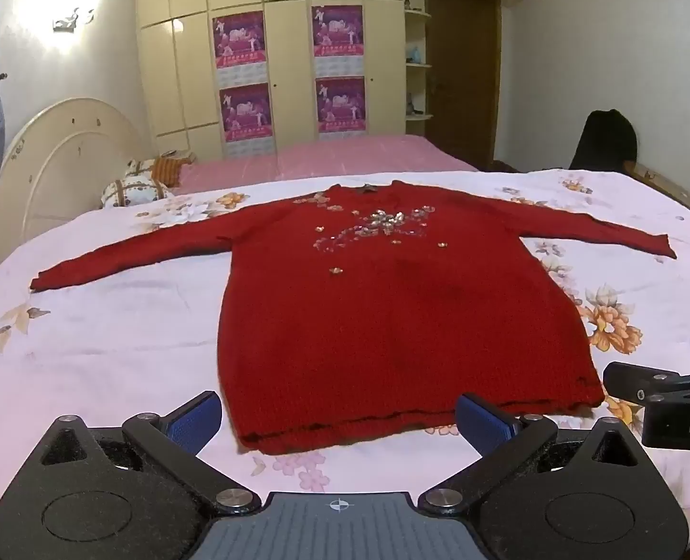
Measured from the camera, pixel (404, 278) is 0.446 meters away.
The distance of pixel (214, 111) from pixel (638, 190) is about 2.855 meters.
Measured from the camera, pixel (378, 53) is 2.556 meters away.
